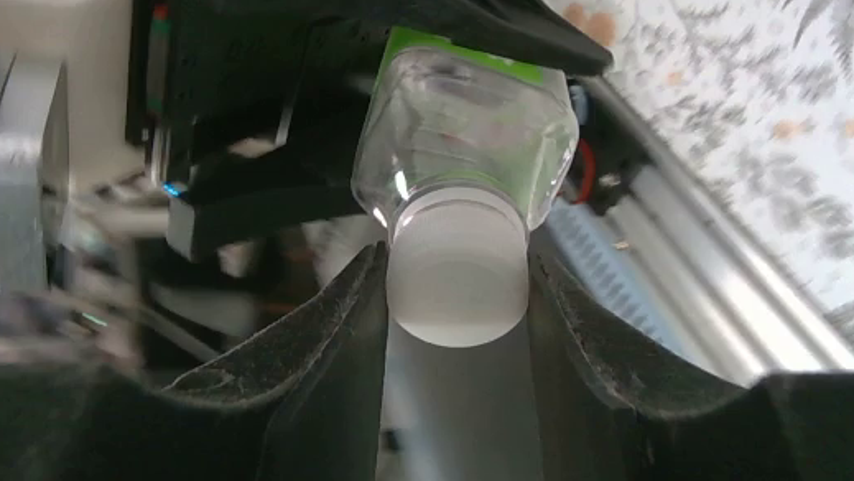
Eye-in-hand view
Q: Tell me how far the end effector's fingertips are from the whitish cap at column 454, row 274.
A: 1.1 centimetres.
